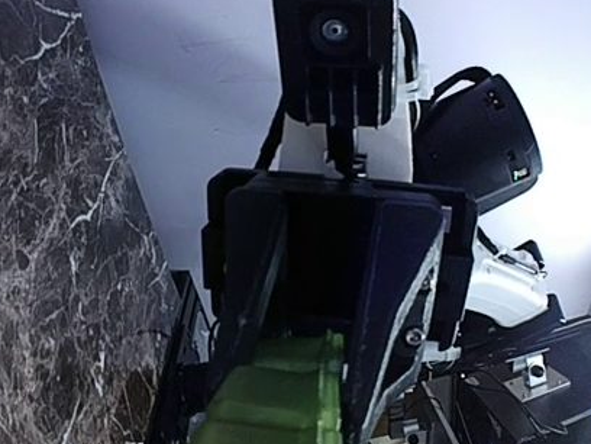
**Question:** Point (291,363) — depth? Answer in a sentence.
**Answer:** From the viewpoint of this photo, point (291,363) is 113mm away.

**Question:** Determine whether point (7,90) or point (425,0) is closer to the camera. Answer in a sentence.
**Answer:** Between point (7,90) and point (425,0), the one that comes first in depth is point (7,90).

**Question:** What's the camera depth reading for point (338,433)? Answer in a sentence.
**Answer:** The z-distance from the camera to point (338,433) is 85mm.

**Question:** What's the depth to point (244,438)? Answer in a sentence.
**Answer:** Point (244,438) lies at roughly 80mm from the camera.

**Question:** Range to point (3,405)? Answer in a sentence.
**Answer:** Judging by eye, point (3,405) is 264mm from the camera.

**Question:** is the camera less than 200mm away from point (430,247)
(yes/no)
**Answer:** yes

